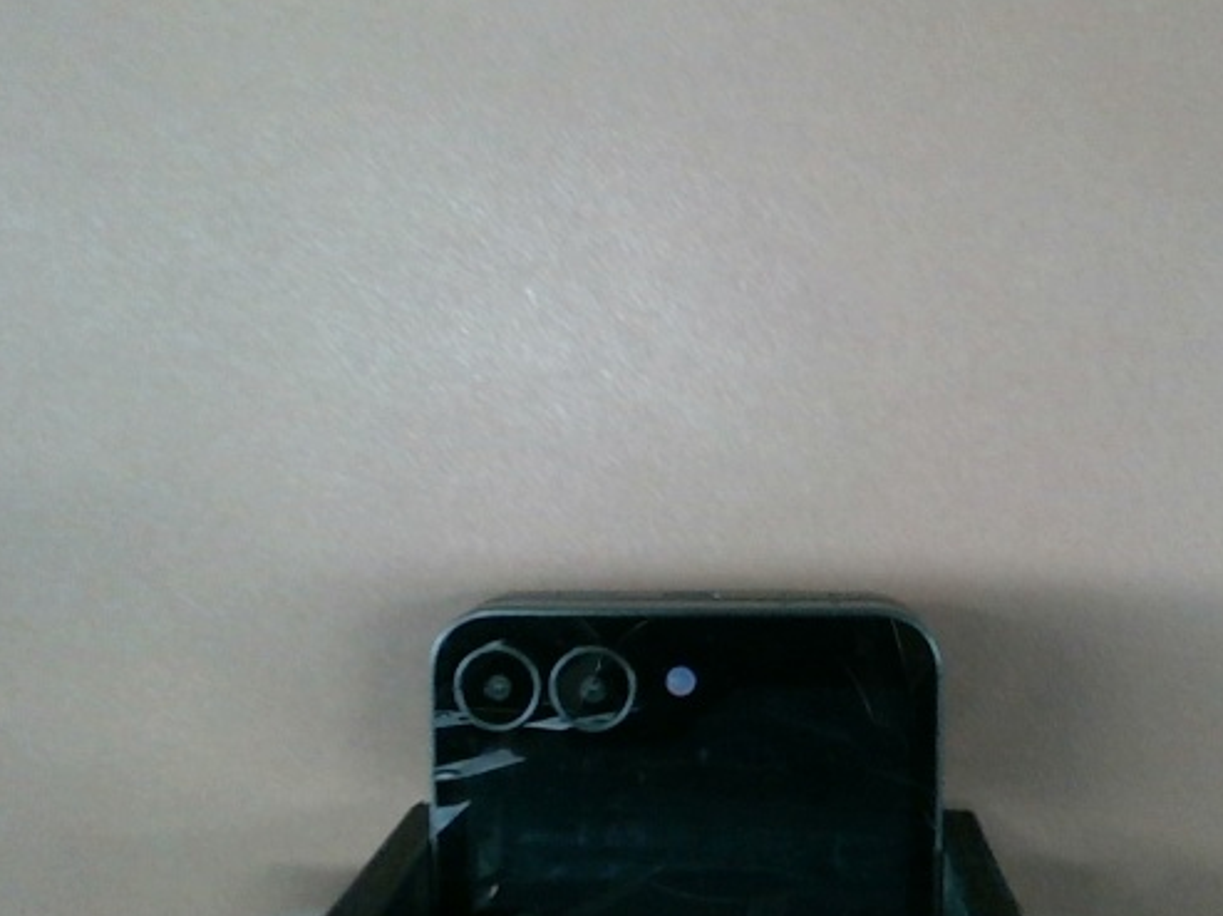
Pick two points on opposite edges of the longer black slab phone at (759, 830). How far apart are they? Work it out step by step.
Real span ≈ 6.4 cm
Opposite edges: (472, 830), (938, 830)
Span in pixels = 938 − 472 = 466 px
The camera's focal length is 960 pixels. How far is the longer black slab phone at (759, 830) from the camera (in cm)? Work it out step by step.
Distance = focal length × real span / span in pixels = 960 × 6.4 / 466 = 13.2 cm
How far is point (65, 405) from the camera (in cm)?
15.1
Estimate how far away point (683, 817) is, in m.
0.131
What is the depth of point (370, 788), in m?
0.153
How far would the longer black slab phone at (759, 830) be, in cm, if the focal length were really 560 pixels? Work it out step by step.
Distance = focal length × real span / span in pixels = 560 × 6.4 / 466 = 7.7 cm
